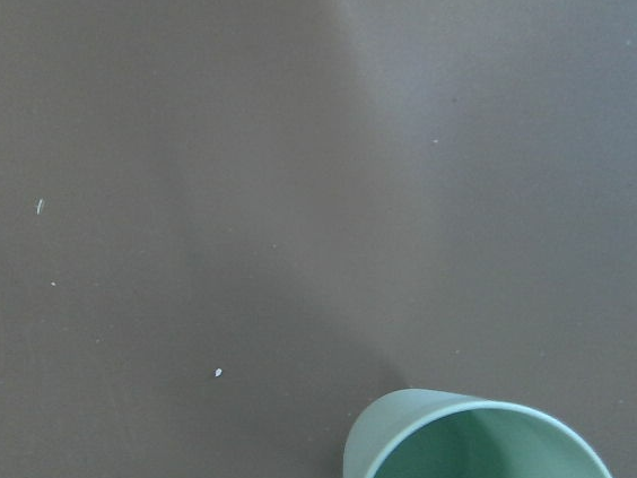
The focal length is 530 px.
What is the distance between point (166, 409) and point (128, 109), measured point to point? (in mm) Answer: 142
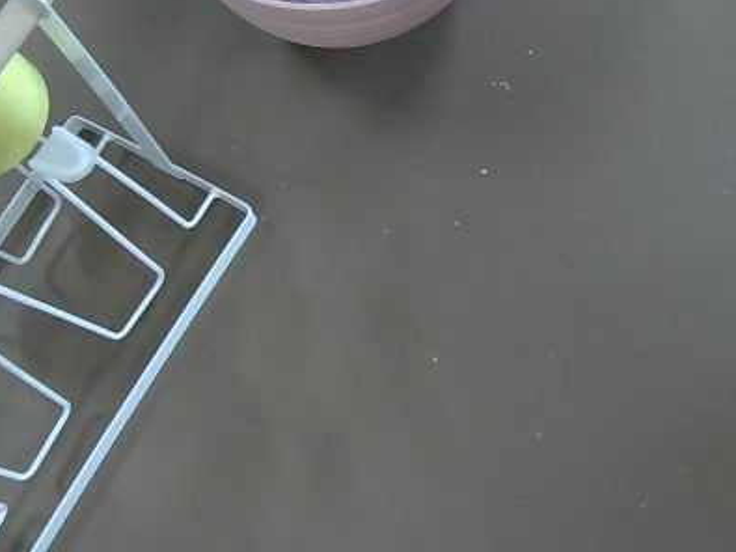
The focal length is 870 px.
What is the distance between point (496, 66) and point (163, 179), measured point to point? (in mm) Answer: 215
